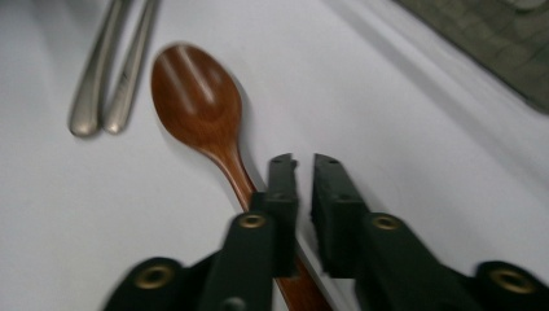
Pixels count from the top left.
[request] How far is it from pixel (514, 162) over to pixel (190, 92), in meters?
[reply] 0.145 metres
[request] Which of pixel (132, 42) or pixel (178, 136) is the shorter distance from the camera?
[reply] Pixel (178, 136)
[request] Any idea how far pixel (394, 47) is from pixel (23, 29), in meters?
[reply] 0.258 metres
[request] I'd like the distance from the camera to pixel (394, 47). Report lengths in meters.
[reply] 0.152 metres
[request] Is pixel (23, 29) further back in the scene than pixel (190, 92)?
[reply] Yes
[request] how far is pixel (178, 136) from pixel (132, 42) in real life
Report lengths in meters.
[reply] 0.094 metres
